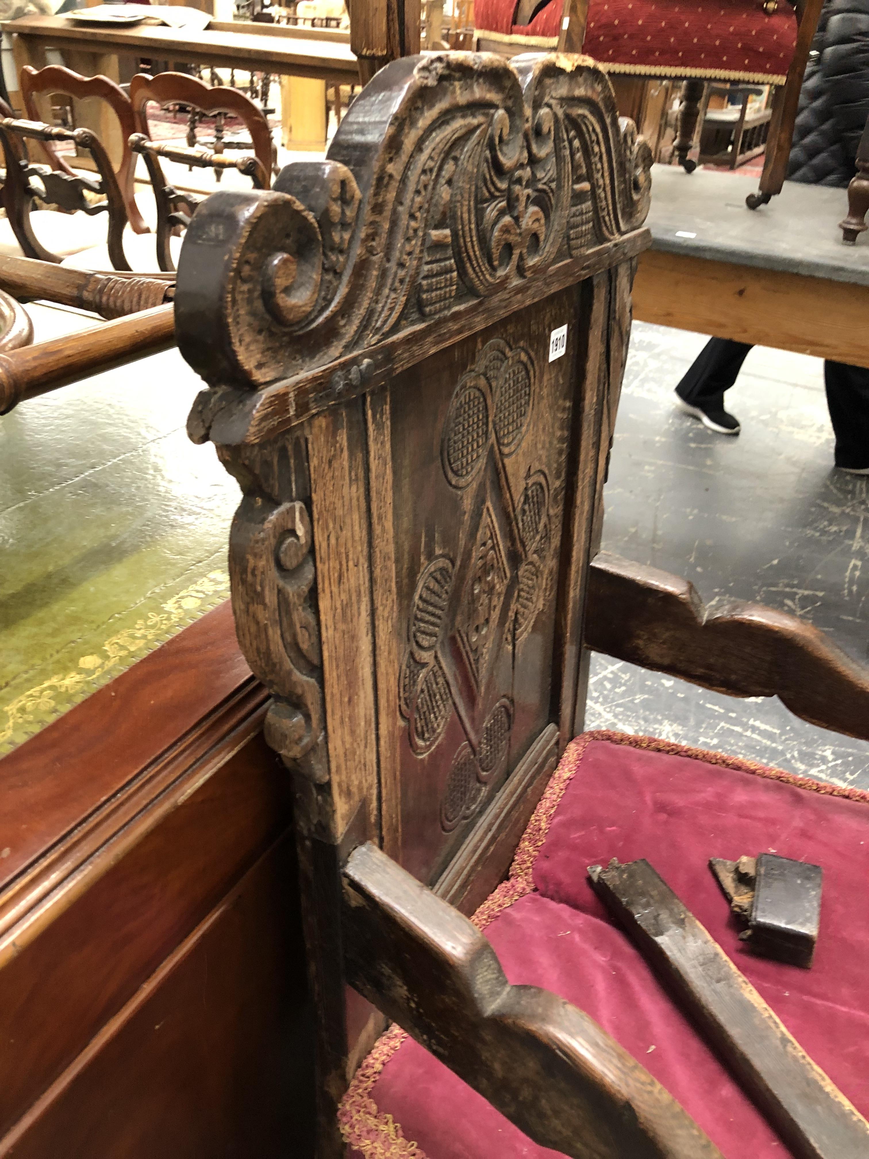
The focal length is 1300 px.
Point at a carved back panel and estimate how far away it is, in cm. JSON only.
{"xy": [419, 451], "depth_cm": 86.5}
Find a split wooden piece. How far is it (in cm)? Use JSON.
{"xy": [774, 904], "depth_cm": 105.9}
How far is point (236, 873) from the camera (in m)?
0.95
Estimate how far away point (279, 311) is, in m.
0.68
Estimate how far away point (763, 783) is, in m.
1.24
